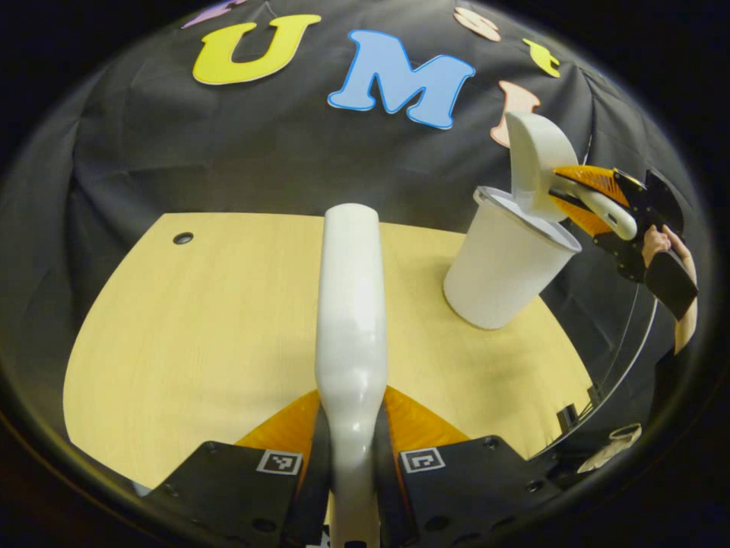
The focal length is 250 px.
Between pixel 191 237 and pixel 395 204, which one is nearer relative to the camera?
pixel 191 237

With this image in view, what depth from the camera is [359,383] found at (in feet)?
0.32

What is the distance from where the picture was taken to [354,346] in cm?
10.6

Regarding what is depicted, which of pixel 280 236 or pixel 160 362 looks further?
pixel 280 236

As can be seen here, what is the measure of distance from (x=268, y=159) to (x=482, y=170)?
1.783 ft

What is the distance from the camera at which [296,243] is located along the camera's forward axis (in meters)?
0.49

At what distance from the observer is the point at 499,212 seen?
30.7cm

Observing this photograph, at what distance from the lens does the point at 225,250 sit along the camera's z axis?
427 millimetres

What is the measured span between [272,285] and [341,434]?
0.33 meters

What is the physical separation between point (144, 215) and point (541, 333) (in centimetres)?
108.3

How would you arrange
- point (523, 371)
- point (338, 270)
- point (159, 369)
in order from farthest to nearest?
point (523, 371), point (159, 369), point (338, 270)

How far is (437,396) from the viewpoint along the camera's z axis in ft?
0.92

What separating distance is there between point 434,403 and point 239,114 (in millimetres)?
710

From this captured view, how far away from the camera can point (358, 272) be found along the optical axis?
12.4cm

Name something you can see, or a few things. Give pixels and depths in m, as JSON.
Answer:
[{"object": "broom", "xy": [350, 304], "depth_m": 0.115}, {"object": "desk", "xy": [204, 320], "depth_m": 0.294}]

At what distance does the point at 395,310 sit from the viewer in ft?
1.30

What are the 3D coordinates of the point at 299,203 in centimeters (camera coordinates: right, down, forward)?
(-16.1, -20.2, 57.2)

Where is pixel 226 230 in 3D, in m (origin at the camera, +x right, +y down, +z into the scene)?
(-0.312, -0.115, 0.482)
